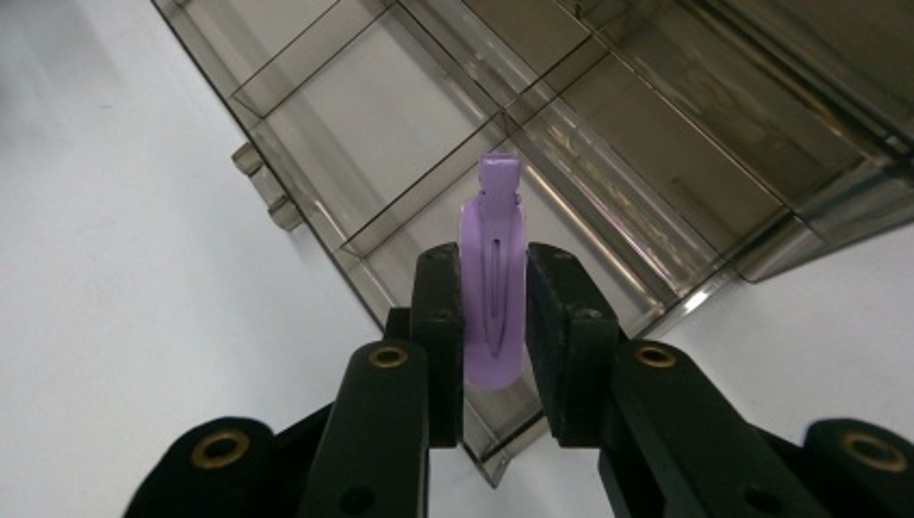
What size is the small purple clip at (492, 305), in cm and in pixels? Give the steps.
Physical size ≈ 4.6 cm
Endpoints: (492, 154), (492, 387)
Size in the image = 387 - 154 = 233 px
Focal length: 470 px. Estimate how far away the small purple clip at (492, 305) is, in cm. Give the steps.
Depth = focal length · physical size / size in the image = 470 · 4.6 / 233 = 9.3 cm
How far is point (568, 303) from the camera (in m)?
0.076
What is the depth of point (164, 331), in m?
0.168
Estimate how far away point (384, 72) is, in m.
0.171
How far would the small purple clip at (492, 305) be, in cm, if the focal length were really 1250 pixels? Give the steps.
Depth = focal length · physical size / size in the image = 1250 · 4.6 / 233 = 24.7 cm
